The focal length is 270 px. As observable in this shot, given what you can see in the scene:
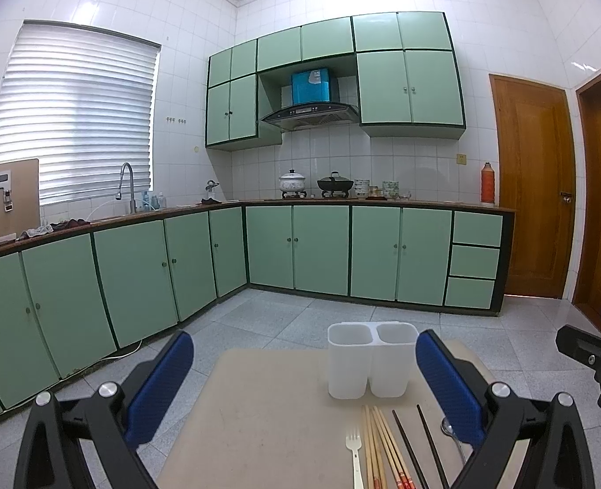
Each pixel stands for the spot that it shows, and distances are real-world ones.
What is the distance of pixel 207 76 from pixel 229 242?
72.21 inches

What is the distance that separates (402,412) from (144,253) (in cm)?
152.1

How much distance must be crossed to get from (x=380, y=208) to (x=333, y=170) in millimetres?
831

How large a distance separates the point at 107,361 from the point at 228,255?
1272 mm

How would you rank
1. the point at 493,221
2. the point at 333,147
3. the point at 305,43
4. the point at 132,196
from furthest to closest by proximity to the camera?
the point at 333,147
the point at 305,43
the point at 132,196
the point at 493,221

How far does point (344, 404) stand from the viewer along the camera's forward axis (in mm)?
405

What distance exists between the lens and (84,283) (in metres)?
1.064

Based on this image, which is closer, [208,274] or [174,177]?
[208,274]

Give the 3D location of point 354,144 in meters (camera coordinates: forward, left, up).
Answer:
(2.351, -0.496, 0.920)

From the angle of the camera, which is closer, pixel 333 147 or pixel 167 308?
pixel 167 308

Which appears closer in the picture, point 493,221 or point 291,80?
point 493,221

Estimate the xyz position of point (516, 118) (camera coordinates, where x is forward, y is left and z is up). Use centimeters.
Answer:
(162.8, -189.3, 115.2)

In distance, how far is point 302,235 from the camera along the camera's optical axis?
7.021 feet

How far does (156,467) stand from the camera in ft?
1.985

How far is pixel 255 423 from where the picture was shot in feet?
1.196

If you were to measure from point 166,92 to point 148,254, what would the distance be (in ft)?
5.123

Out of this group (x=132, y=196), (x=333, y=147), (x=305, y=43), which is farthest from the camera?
(x=333, y=147)

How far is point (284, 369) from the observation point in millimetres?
516

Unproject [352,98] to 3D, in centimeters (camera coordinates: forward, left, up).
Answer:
(226.0, -47.7, 138.1)

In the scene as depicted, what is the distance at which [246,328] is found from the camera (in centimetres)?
170.8

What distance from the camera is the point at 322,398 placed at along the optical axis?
16.71 inches

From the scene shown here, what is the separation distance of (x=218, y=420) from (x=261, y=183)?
2.654m

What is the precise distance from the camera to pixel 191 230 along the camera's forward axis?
1.757 m
